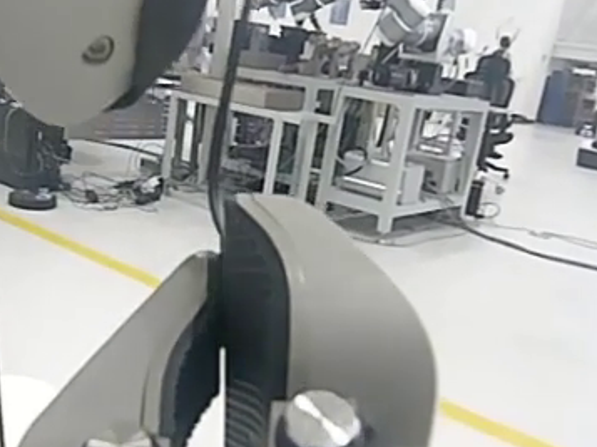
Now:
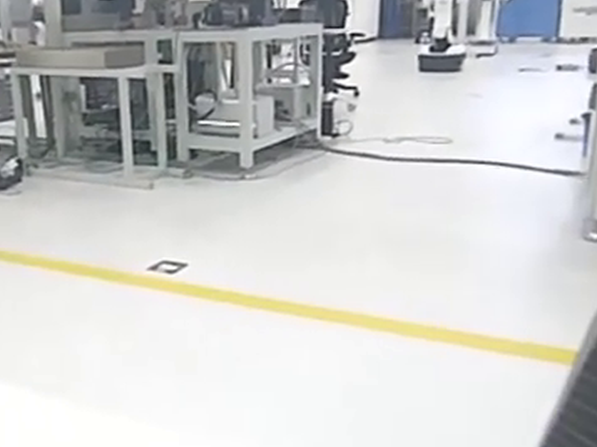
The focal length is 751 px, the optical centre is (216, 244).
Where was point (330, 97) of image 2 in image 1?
[480, 176]
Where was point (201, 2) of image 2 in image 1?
[369, 59]
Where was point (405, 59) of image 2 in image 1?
[563, 149]
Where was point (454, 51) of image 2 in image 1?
out of view
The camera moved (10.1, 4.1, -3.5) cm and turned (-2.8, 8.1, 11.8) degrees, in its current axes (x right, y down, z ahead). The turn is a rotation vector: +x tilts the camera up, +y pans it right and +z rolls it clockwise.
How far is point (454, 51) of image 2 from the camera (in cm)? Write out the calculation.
In image 1: out of view, so can't triangulate
Depth by eye ≈ 666.2 cm
